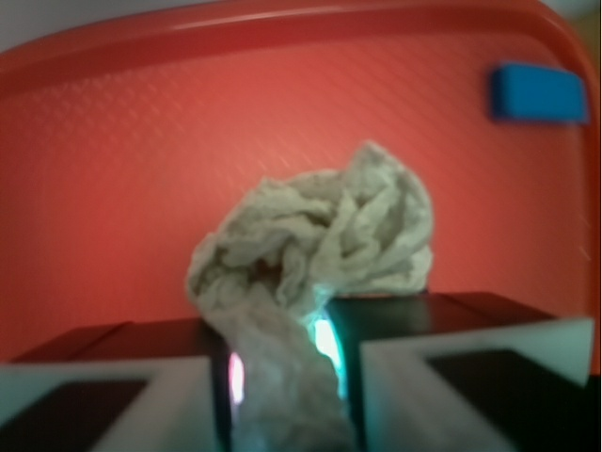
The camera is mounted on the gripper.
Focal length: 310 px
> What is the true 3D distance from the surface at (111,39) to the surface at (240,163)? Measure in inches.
3.2 in
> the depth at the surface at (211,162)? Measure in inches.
6.0 in
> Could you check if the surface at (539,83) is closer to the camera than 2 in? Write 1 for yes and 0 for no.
0
